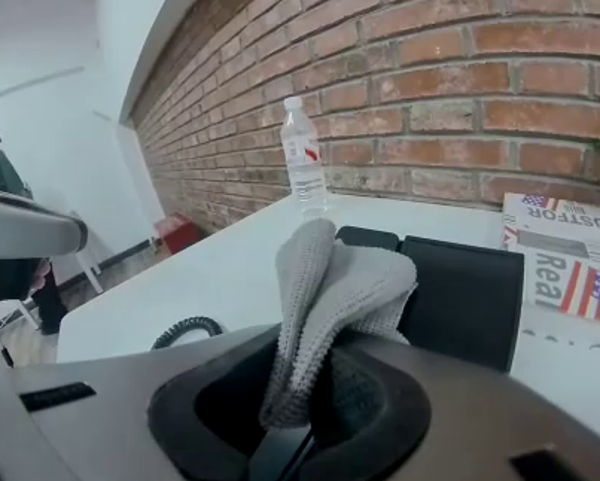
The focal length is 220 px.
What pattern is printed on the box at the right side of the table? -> Stars and stripes
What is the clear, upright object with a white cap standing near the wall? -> Bottle
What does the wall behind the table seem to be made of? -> Reddish bricks with mortar
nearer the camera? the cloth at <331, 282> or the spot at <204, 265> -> cloth at <331, 282>
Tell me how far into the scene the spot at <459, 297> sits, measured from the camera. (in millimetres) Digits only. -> 102
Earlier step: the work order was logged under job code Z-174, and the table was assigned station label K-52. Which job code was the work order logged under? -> Z-174
